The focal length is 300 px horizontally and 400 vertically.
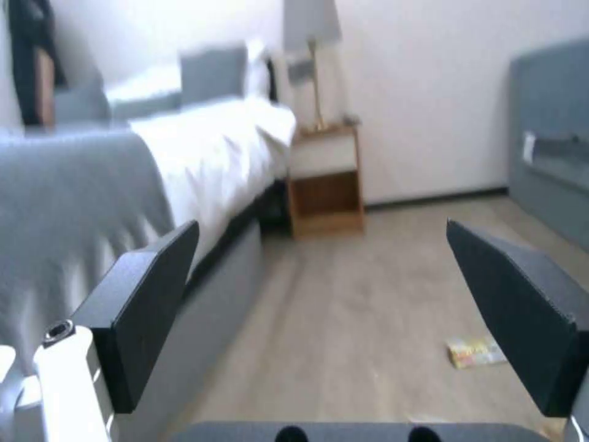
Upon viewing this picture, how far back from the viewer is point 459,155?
69.41 inches

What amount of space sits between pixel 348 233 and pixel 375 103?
2.040ft

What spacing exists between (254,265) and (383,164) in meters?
1.019

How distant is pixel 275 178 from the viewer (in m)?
1.469

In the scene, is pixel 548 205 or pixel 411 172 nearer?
pixel 548 205

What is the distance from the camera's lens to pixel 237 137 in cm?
111.7

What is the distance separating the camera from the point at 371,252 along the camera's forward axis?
1.425 meters

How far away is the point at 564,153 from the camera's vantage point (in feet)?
3.634

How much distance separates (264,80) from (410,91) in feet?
2.819

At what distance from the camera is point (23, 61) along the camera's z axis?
5.829ft

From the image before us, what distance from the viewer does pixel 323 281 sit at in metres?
1.268

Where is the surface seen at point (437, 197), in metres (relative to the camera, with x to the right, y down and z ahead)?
(0.864, -0.125, 1.839)

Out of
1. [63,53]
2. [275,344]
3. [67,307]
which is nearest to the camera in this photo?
[67,307]

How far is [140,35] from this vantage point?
6.618ft

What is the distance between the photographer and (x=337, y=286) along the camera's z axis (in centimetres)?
120.6

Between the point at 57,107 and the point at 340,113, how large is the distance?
1.642 meters

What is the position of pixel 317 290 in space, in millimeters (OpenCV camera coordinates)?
(83, 198, 1205)

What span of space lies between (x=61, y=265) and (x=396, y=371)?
73.6cm

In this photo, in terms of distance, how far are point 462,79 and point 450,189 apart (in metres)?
0.474

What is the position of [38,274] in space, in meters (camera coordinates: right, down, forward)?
(-0.353, 0.051, 0.408)

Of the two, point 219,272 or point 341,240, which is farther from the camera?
point 341,240

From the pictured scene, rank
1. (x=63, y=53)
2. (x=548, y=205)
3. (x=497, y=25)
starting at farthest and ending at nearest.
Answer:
(x=63, y=53), (x=497, y=25), (x=548, y=205)

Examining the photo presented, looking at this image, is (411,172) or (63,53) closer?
(411,172)
